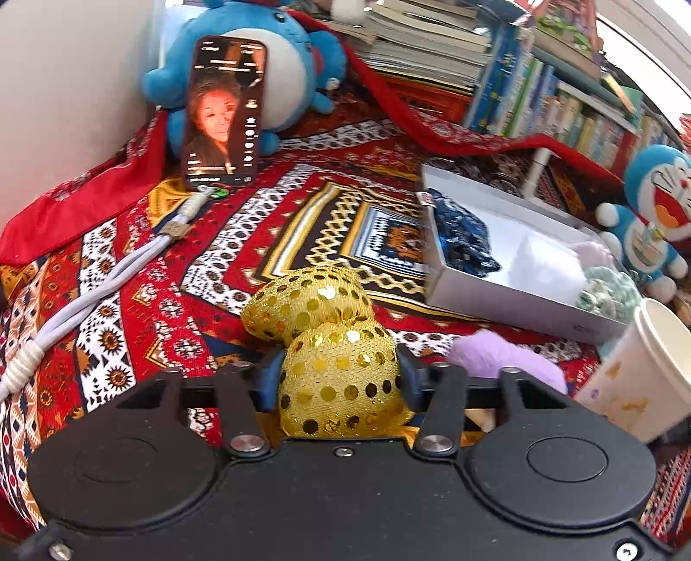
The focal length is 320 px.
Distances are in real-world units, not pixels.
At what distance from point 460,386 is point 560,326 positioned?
194mm

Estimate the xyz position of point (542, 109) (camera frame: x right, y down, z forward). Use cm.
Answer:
(34.9, -28.5, 43.3)

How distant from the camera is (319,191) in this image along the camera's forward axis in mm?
342

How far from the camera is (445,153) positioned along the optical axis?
0.447 metres

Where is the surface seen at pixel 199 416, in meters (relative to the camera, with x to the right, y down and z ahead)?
(-0.067, 0.067, 0.128)

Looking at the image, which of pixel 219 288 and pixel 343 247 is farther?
pixel 343 247

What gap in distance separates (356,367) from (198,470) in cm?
7.7

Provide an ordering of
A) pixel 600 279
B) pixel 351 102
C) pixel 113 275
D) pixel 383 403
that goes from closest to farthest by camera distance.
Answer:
pixel 383 403 < pixel 113 275 < pixel 600 279 < pixel 351 102

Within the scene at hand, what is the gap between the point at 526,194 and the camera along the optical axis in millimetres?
477

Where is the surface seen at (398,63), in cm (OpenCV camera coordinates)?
(8.1, -30.4, 39.3)

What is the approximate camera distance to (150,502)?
1.45 inches

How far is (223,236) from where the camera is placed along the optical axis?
0.240 m

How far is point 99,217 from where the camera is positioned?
0.217 metres

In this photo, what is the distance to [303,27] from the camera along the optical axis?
1.148 feet

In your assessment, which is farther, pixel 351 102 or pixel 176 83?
pixel 351 102

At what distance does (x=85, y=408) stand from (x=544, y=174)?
2.171 feet

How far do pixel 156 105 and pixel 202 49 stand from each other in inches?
4.05

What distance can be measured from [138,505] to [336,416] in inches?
3.27

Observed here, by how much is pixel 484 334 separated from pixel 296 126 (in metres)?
0.408

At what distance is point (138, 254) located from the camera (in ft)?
0.636

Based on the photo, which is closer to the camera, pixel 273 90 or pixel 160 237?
pixel 160 237

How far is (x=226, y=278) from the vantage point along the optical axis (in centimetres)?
20.5

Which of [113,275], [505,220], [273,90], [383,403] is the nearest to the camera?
[383,403]
